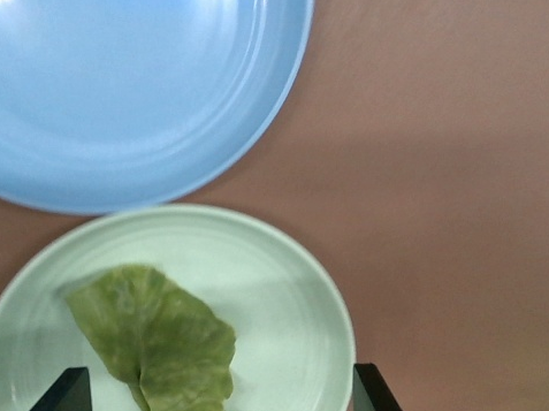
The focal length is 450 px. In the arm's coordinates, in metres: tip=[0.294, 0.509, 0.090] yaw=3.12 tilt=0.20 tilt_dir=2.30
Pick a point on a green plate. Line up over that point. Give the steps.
Green plate: pixel (262, 282)
Spot straight below the gripper: (210, 276)
Offset right in the picture ≈ 0.029 m
Offset up in the picture ≈ -0.004 m
Picture right, in the arm's axes = (cos(yaw), sin(yaw)) = (cos(3.12), sin(3.12)) = (-1.000, 0.022)
Picture up, in the arm's axes = (-sin(yaw), cos(yaw)) = (-0.022, -1.000)
Move = offset right * picture right + offset up * picture up = 0.029 * (-1.000, 0.022) + (-0.004) * (-0.022, -1.000) = (-0.029, 0.005) m
Target = tip + move = (0.294, 0.509) + (-0.029, 0.005) = (0.265, 0.514) m
Length of the move = sqrt((-0.029)^2 + 0.005^2) = 0.029 m
Already lined up (within 0.02 m)? 0.029 >= 0.02, so no
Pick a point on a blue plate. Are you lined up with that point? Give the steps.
Blue plate: pixel (78, 71)
Spot straight below the gripper: (210, 276)
Offset right in the picture ≈ -0.059 m
Offset up in the picture ≈ 0.110 m
Picture right, in the arm's axes = (cos(yaw), sin(yaw)) = (cos(3.12), sin(3.12)) = (-1.000, 0.022)
Picture up, in the arm's axes = (-sin(yaw), cos(yaw)) = (-0.022, -1.000)
Move = offset right * picture right + offset up * picture up = -0.059 * (-1.000, 0.022) + 0.110 * (-0.022, -1.000) = (0.057, -0.111) m
Target = tip + move = (0.294, 0.509) + (0.057, -0.111) = (0.351, 0.398) m
Length of the move = sqrt(0.057^2 + (-0.111)^2) = 0.125 m
Lined up (within 0.02 m)? 0.125 >= 0.02, so no
